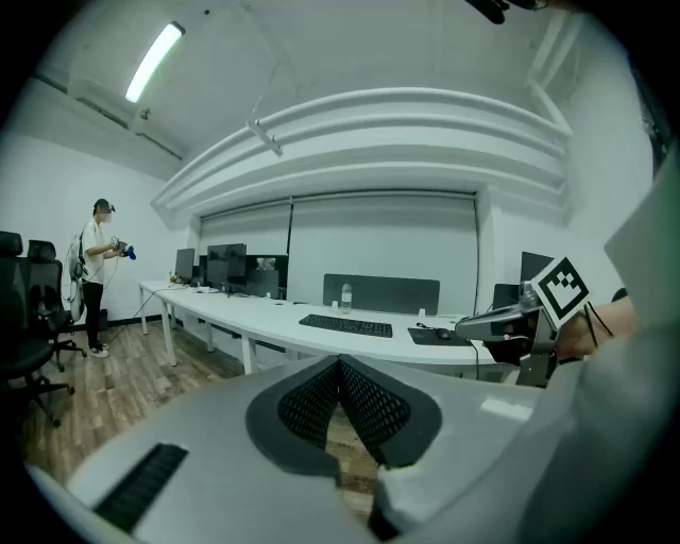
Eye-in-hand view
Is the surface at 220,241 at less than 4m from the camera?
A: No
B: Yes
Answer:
B
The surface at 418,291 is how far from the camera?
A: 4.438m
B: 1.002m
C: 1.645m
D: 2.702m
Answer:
B
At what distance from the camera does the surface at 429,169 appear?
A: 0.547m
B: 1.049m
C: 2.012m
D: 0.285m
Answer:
B
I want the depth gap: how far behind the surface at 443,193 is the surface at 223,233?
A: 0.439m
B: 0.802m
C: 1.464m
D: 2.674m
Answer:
B
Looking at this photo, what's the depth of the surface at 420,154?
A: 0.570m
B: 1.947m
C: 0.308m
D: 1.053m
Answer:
D
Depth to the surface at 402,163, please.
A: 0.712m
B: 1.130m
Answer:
B
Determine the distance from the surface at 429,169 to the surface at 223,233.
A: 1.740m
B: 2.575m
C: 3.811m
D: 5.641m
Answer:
B
